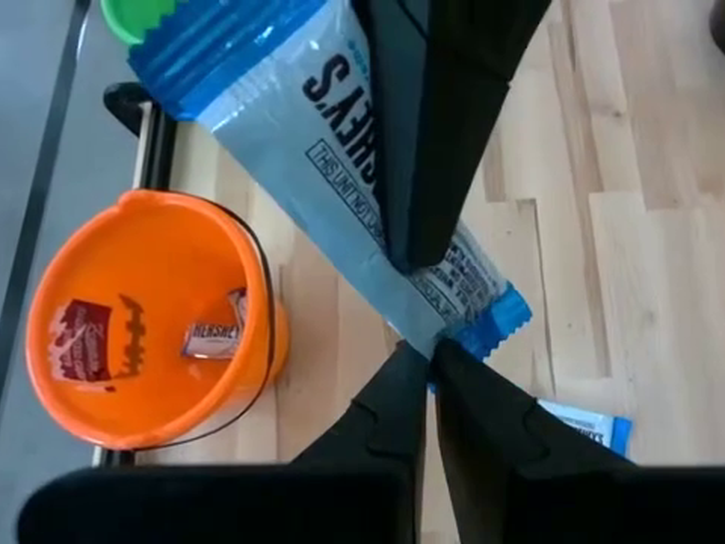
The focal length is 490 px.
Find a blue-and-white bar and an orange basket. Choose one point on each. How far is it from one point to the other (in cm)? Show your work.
Blue-and-white bar: pixel (354, 168), depth: about 8.8 cm
Orange basket: pixel (148, 340), depth: about 41.1 cm
Offset in the image plane: about 20.8 cm
Depth offset = 41.1 - 8.8 = 32.3 cm
Total distance = sqrt(offset in the image plane^2 + depth offset^2) = sqrt(20.8^2 + 32.3^2) = 38.4 cm
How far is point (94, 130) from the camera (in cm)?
165.1
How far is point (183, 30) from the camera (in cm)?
7.6
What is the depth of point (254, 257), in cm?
31.2
